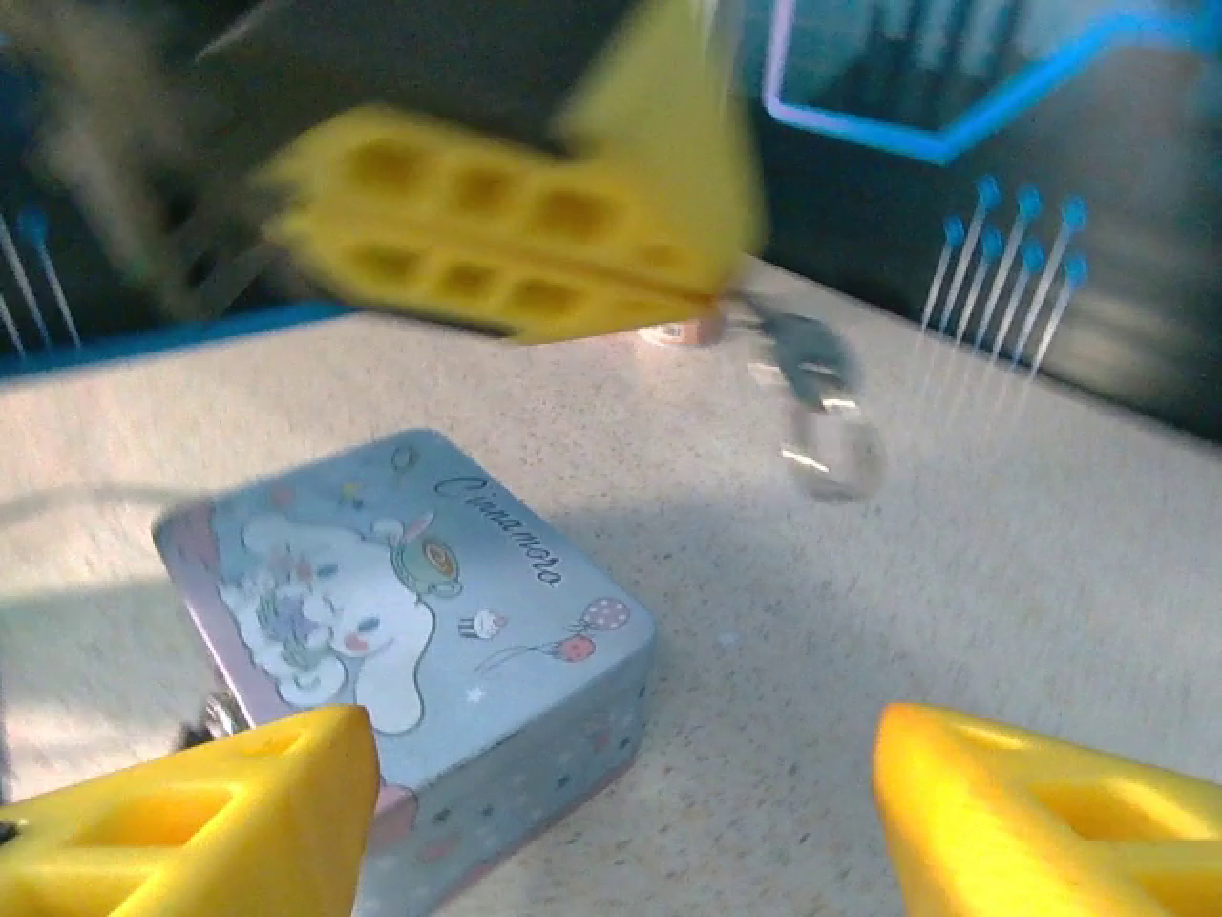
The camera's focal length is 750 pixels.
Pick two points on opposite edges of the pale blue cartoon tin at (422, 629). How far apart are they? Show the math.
Real size ≈ 18.1 cm
Opposite edges: (323, 461), (540, 827)
Size in the image = √((540 - 323)² + (827 - 461)²) = 425 px
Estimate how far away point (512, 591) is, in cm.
27.3
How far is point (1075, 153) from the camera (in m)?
0.569
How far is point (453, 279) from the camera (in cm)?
11.2
